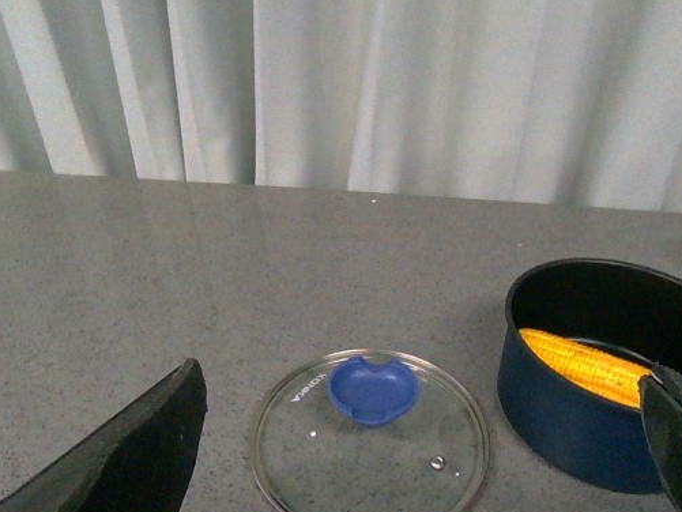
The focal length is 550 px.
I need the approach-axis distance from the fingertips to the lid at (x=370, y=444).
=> 194 millimetres
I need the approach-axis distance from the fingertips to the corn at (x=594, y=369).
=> 205 millimetres
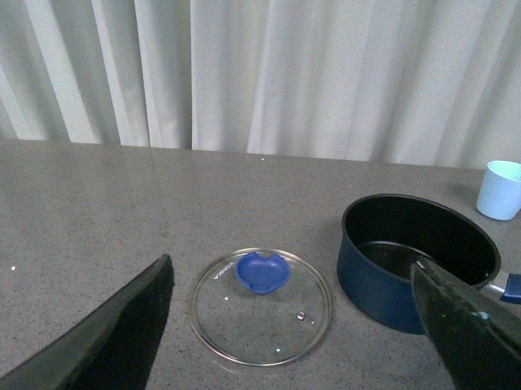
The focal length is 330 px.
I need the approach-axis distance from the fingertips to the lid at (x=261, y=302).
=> 197 millimetres
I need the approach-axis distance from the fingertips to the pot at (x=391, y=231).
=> 310 millimetres
